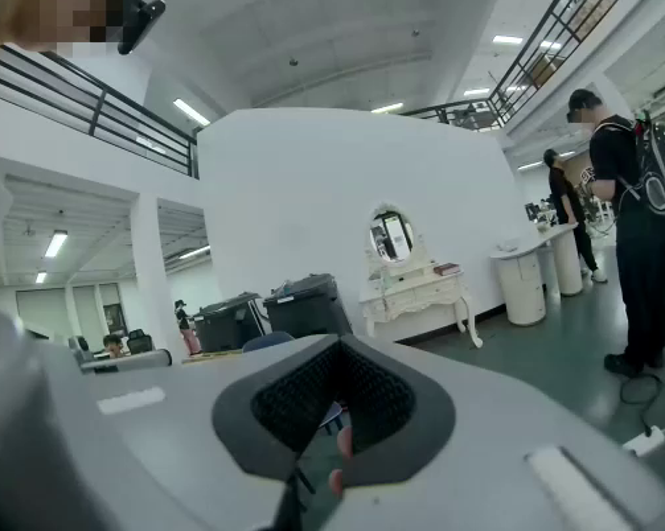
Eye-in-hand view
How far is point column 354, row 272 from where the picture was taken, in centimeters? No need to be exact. About 215 centimeters from the camera.
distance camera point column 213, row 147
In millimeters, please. 2444 millimeters.
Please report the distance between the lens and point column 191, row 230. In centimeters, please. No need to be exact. Looks like 355 centimeters.
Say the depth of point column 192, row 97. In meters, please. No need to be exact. 3.14 meters.
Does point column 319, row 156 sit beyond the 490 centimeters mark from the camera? No.
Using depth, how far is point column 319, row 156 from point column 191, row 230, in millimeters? About 3105 millimeters apart.
